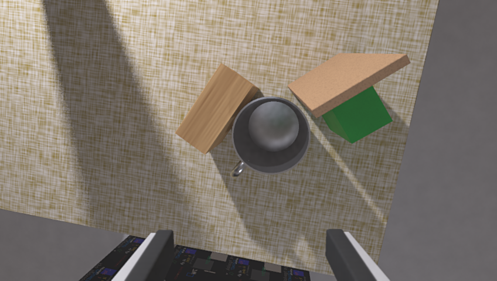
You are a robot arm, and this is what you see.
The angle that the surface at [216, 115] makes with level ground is 0 deg.
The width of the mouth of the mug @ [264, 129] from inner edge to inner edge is 79 mm.
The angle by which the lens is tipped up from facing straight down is 10 deg.
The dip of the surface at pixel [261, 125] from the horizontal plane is 0 deg.
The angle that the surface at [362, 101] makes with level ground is 0 deg.
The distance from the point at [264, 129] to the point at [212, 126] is 102 mm.
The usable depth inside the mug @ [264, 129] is 105 mm.
